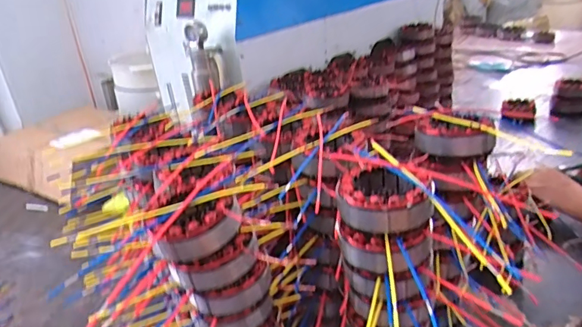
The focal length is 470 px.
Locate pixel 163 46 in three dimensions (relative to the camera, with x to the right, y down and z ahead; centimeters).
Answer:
(-29.6, -27.3, 109.2)

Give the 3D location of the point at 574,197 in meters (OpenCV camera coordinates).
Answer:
(0.442, 0.052, 0.731)

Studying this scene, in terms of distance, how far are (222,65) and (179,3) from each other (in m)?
0.190

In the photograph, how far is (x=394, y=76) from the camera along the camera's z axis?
1.133 m

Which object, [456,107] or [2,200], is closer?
[2,200]

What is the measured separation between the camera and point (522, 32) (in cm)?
198.9

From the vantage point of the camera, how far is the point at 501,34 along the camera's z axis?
6.704 feet

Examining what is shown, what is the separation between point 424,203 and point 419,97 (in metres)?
0.830

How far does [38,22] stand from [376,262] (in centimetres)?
141.3

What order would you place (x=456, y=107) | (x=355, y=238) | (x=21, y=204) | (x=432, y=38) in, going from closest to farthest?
1. (x=355, y=238)
2. (x=21, y=204)
3. (x=432, y=38)
4. (x=456, y=107)

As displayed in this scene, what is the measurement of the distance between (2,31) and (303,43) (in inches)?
38.04

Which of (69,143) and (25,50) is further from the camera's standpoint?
(25,50)

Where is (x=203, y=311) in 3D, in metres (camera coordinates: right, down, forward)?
(-0.085, 0.144, 0.455)

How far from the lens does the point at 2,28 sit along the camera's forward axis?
138.5cm

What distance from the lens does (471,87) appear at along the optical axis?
52.31 inches

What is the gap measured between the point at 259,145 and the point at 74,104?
119.2 centimetres

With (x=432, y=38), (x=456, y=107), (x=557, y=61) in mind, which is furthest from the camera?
(x=557, y=61)

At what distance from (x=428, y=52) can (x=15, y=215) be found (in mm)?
1041

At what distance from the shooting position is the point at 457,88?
4.384 ft

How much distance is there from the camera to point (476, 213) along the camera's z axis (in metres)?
0.518

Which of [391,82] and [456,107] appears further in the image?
[456,107]

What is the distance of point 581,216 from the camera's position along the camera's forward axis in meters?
0.740

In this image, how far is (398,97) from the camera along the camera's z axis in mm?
1137
